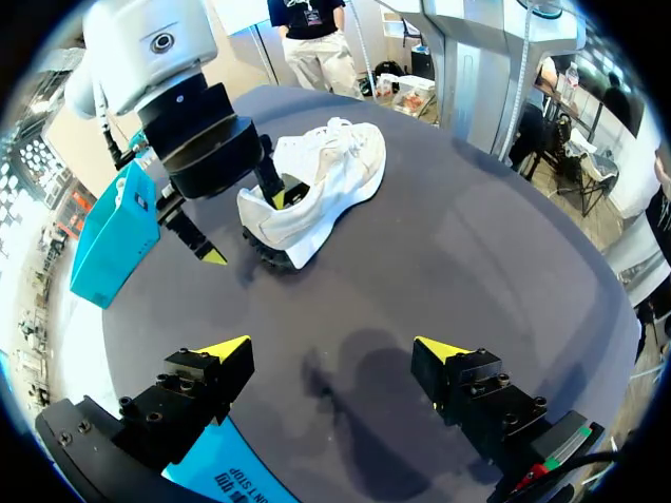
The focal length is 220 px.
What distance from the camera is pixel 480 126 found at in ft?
1.785

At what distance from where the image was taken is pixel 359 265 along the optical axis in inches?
11.40

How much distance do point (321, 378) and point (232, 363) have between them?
0.589ft

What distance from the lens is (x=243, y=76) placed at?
1.528m

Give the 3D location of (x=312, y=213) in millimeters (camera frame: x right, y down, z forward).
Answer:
(-27, -45, 260)

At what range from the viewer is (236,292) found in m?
0.302

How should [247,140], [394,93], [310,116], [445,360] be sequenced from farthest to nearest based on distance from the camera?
[394,93]
[310,116]
[247,140]
[445,360]

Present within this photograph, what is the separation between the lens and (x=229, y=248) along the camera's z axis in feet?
1.134

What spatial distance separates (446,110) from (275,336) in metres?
0.878

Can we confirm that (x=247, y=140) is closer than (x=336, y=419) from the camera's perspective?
Yes

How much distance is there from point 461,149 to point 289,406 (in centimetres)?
52.3

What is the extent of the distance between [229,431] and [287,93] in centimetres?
96.0

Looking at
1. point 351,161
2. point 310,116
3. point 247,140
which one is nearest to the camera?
point 247,140

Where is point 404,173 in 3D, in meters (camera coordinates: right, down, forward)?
(0.119, -0.135, 0.355)

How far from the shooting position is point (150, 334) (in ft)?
0.953

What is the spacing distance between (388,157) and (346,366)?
352 mm

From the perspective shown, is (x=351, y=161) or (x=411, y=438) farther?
(x=351, y=161)

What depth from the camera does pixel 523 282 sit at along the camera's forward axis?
0.229 m

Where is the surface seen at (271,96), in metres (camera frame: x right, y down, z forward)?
(-0.248, -0.610, 0.696)

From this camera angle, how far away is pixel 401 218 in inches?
12.28

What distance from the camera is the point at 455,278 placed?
0.255 metres

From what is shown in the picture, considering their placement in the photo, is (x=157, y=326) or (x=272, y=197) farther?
(x=157, y=326)

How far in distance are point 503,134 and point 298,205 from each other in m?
0.775
